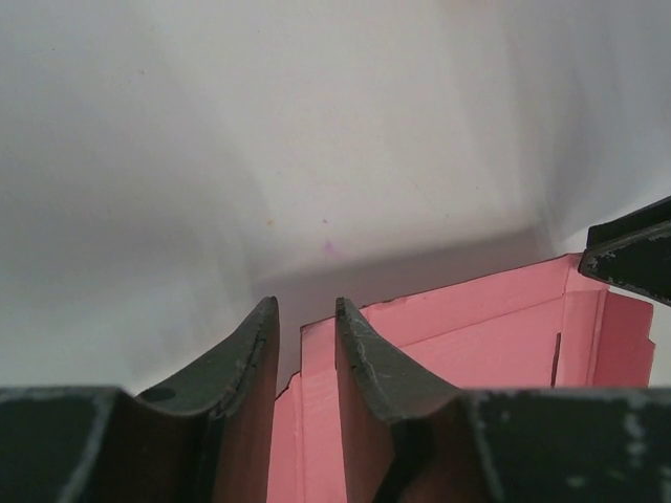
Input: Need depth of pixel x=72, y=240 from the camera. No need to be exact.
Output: Around 6 inches.
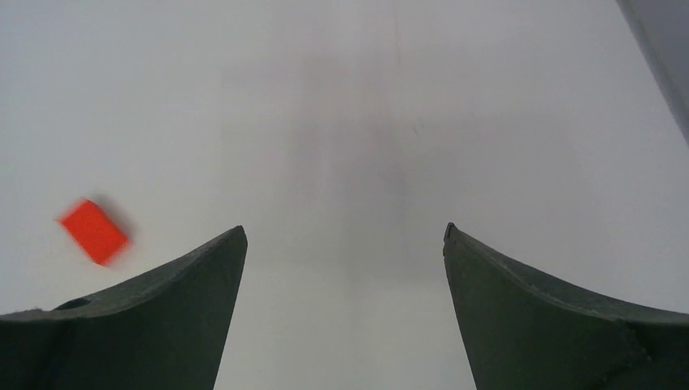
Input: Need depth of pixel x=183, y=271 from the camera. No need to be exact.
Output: Around 4 inches.
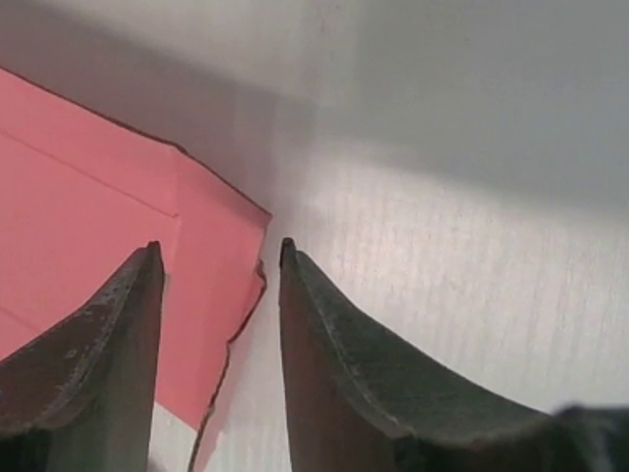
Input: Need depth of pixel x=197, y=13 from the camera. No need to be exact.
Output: Around 7 inches.
